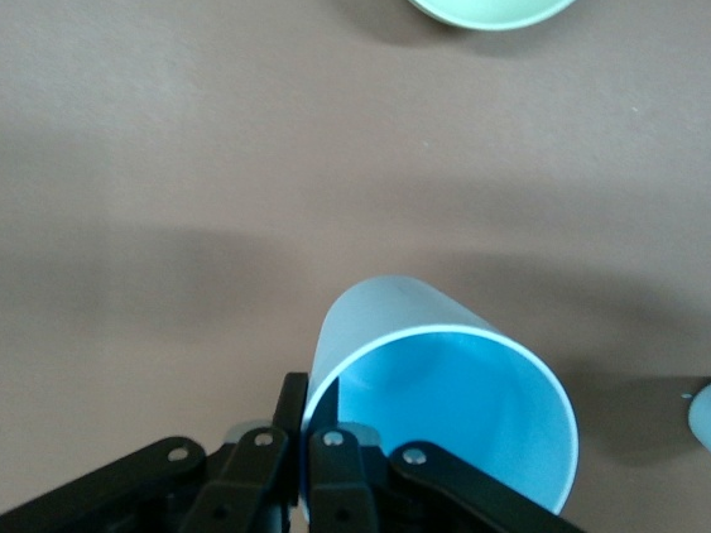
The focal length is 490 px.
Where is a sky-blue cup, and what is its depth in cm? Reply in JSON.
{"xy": [426, 369], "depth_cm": 22.3}
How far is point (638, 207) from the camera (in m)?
0.34
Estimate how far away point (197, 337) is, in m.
0.34
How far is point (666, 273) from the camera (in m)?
0.35
